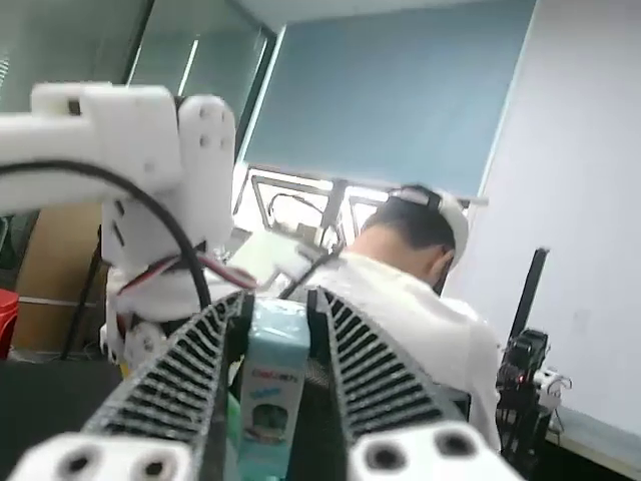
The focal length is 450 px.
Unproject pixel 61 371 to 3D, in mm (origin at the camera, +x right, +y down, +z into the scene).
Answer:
(-363, 198, 655)

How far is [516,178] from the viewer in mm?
1898

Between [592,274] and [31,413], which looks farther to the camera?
[592,274]

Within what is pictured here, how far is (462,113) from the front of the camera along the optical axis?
2.129 metres

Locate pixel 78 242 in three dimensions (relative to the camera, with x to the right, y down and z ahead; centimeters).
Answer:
(-123.7, 4.6, 239.6)

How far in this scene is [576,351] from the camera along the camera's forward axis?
160.4cm

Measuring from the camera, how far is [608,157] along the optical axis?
168.1 cm

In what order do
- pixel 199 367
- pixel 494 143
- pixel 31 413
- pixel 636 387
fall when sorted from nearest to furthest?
1. pixel 199 367
2. pixel 31 413
3. pixel 636 387
4. pixel 494 143

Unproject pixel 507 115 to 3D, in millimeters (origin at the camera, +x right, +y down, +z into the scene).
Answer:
(837, -511, 1989)

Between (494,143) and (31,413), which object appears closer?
(31,413)

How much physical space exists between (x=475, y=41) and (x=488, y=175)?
2.276ft

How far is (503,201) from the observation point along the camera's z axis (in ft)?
6.285

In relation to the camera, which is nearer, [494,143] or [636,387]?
[636,387]

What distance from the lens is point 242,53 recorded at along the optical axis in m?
3.166

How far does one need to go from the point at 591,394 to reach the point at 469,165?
3.332 ft

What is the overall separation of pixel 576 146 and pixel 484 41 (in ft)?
2.354

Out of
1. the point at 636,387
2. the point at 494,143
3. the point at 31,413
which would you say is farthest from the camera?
the point at 494,143

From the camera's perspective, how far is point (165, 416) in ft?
0.276

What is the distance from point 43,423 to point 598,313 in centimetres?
167.6

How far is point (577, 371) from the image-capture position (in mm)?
1586

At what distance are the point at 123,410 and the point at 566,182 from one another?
1.966 meters

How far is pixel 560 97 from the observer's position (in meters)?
1.854

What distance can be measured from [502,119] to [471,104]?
0.180 meters
